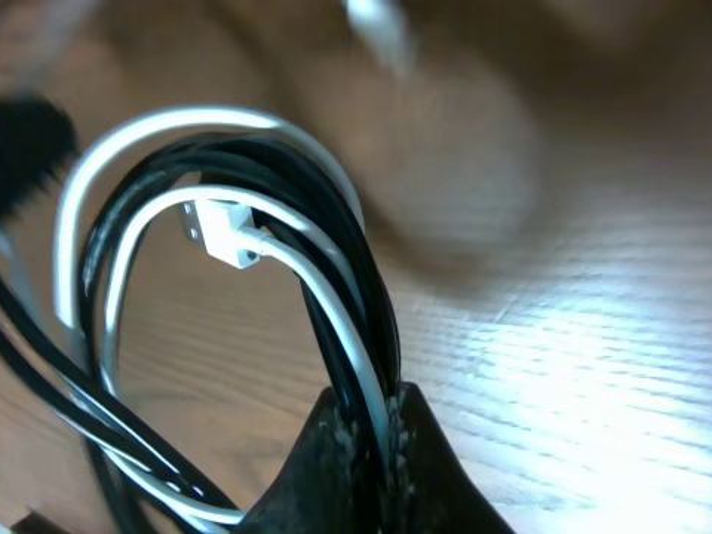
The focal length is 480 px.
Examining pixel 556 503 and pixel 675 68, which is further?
pixel 556 503

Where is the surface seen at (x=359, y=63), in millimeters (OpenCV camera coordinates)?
(1, -68, 159)

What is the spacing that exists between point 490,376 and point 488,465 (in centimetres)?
3.8

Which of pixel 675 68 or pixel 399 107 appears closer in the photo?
pixel 675 68

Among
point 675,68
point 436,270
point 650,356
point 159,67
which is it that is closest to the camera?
point 675,68

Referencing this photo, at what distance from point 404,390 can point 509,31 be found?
0.339 ft

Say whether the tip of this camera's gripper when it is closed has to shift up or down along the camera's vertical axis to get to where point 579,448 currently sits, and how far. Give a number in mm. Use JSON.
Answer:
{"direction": "down", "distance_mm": 26}

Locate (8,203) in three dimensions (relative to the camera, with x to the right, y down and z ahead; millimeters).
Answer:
(-85, -16, 118)

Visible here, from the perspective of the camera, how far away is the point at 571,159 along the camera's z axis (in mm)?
134

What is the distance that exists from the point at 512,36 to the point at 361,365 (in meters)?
0.10

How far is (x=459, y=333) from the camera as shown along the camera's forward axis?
17.0cm

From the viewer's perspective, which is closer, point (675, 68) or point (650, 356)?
point (675, 68)

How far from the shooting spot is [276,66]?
17.7cm

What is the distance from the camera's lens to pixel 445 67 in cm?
14.5

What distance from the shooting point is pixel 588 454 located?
15.7 centimetres

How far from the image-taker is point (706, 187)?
11.9 cm

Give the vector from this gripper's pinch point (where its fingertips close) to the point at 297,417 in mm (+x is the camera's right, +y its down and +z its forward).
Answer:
(-29, 37, 135)

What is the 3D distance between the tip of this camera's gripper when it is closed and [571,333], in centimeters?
8.6

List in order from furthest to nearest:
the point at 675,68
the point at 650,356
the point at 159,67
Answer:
the point at 159,67 → the point at 650,356 → the point at 675,68

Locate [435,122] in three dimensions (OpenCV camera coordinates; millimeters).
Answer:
(25, -46, 152)

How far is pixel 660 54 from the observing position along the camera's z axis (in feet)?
0.38

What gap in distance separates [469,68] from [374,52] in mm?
33

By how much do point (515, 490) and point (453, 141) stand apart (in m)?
0.13

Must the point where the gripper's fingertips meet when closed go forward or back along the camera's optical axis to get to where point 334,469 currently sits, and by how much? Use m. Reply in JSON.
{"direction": "back", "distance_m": 0.027}

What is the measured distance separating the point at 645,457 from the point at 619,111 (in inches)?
4.12

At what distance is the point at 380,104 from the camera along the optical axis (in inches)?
6.28

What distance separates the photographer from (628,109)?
123mm
